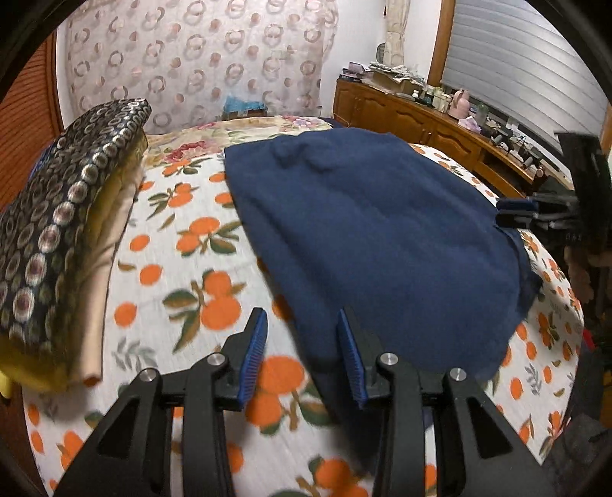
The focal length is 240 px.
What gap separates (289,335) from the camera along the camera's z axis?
0.136 meters

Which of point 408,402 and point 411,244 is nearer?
point 408,402

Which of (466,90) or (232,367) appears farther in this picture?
(466,90)

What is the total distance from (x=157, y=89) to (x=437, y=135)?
2018 millimetres

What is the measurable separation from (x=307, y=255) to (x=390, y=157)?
0.524 ft

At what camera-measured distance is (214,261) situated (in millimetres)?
168

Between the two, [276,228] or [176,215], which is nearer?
[276,228]

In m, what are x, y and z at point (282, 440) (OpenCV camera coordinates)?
(-0.012, 0.097, 0.093)

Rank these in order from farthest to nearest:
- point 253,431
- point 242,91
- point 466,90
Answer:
1. point 242,91
2. point 466,90
3. point 253,431

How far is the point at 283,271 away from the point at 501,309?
0.168m

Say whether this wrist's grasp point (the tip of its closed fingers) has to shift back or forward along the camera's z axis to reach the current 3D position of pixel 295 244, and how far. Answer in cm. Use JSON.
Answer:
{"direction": "forward", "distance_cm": 3.2}

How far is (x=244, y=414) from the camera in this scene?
10.0cm

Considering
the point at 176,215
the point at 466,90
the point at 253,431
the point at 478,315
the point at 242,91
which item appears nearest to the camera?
the point at 253,431

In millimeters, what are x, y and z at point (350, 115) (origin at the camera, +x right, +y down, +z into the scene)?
(415, -1249, 1829)

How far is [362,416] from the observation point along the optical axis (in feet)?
0.312

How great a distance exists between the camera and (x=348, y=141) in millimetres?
262

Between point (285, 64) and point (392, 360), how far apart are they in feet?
7.097

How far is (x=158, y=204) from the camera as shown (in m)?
0.206

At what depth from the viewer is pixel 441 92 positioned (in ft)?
3.969

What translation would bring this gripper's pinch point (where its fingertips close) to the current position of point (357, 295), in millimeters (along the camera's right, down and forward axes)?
(32, -10, 6)

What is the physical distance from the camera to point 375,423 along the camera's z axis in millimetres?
92

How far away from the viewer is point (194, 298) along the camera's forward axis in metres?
0.145

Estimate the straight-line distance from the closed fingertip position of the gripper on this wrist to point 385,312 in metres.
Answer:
0.048

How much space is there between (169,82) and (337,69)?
1.480 metres

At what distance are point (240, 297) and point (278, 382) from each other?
62mm

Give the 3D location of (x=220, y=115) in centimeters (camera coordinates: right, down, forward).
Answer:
(-70.2, -115.4, 162.3)

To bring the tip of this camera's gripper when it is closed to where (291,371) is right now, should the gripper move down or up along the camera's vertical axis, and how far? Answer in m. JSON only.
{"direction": "down", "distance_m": 0.031}
